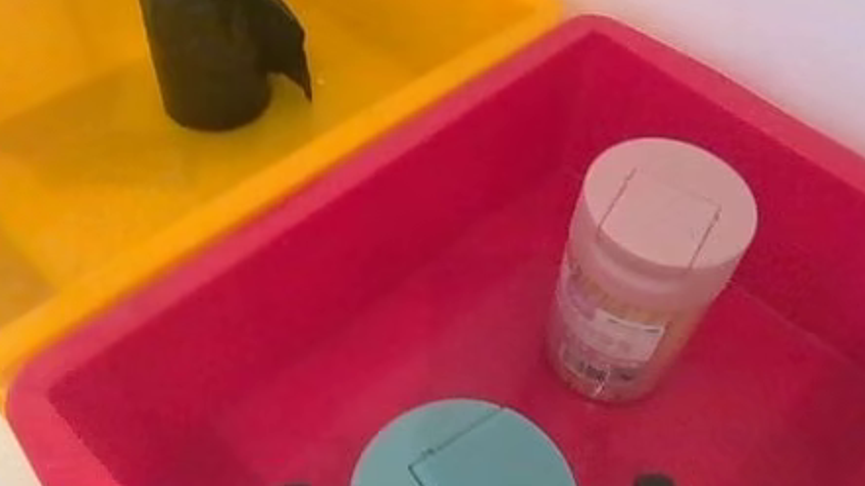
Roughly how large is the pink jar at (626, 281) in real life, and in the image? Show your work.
Physical size ≈ 8.8 cm
Edges: (569, 383), (701, 149)
Apparent size = √((701 - 569)² + (383 - 149)²) = 269 px
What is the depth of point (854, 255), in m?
0.257
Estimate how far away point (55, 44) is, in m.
0.324
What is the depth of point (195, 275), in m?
0.208
